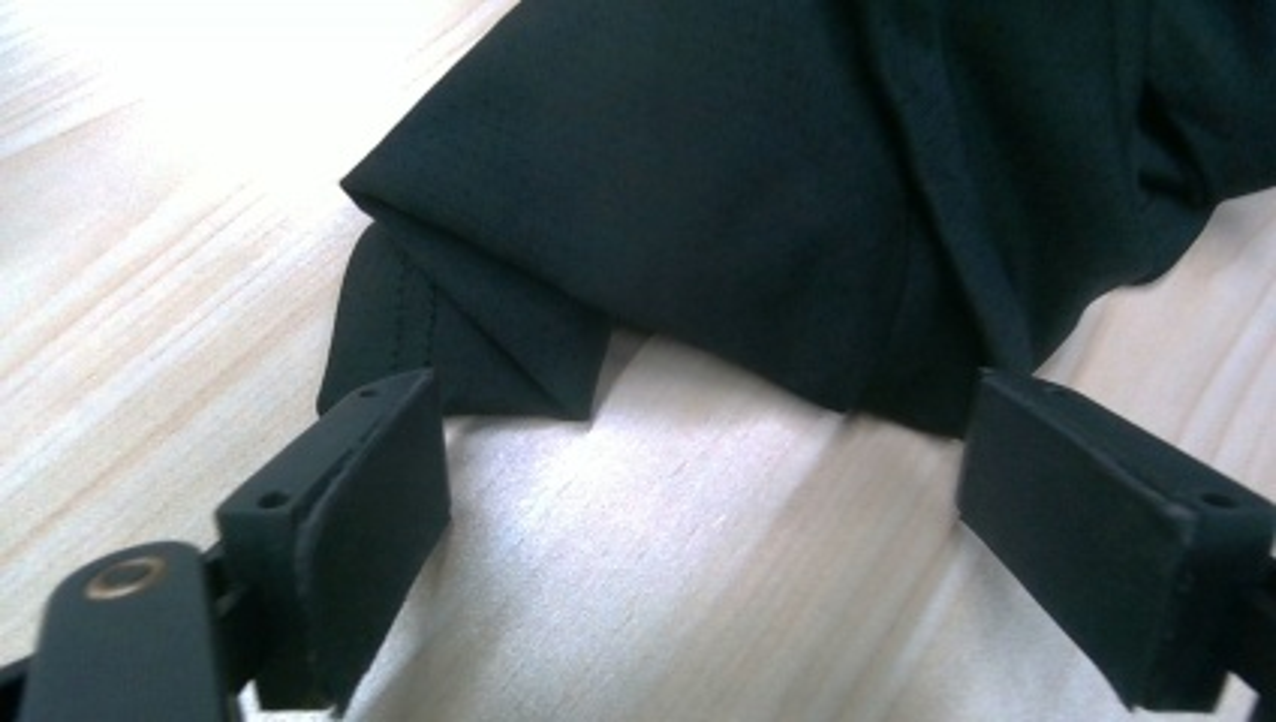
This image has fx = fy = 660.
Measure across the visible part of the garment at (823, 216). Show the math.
True span ≈ 16.1 cm
Opposite edges: (374, 216), (1205, 216)
Span in the image = 1205 − 374 = 831 px
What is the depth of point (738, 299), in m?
0.107
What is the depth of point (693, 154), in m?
0.101
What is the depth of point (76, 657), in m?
0.048
